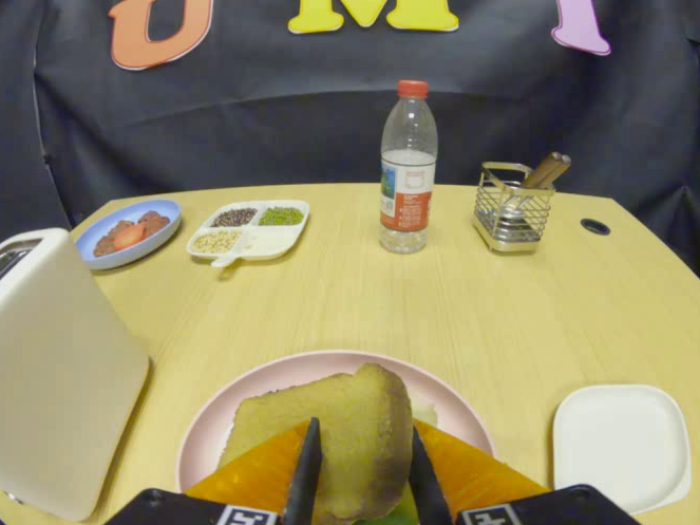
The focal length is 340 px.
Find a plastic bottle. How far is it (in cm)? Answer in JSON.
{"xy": [409, 147], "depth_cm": 34.3}
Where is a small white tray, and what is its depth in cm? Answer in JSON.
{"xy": [620, 432], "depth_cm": 19.3}
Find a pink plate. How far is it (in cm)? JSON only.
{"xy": [305, 367], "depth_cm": 25.6}
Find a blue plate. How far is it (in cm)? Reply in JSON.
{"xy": [161, 205], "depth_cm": 52.7}
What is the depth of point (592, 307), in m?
0.339
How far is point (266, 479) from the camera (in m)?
0.087
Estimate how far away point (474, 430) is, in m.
0.199
